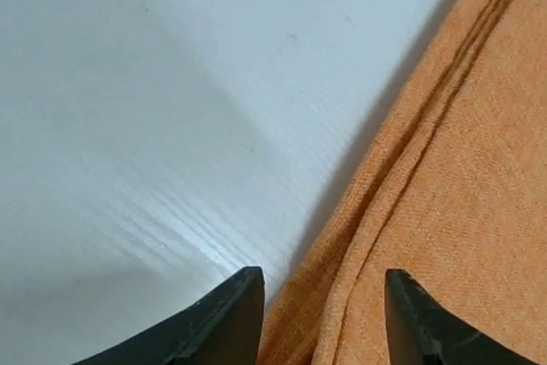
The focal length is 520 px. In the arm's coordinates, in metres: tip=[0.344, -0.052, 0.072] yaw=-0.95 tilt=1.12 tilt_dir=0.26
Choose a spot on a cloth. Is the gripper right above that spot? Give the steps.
Cloth: pixel (524, 180)
Spot straight below the gripper: (240, 280)
Gap right in the picture ≈ 0.171 m
Gap up in the picture ≈ 0.057 m
Picture right, in the arm's axes = (cos(yaw), sin(yaw)) = (cos(-0.95), sin(-0.95)) = (0.582, -0.813)
Picture up, in the arm's axes = (-sin(yaw), cos(yaw)) = (0.813, 0.582)
Move = gap right × picture right + gap up × picture up = 0.171 × (0.582, -0.813) + 0.057 × (0.813, 0.582) = (0.146, -0.106) m
New position = tip + move = (0.344, -0.052) + (0.146, -0.106) = (0.490, -0.158) m
Distance to move = √(0.146² + (-0.106)²) = 0.180 m
Lined up (within 0.02 m)? 0.180 ≥ 0.02, so no
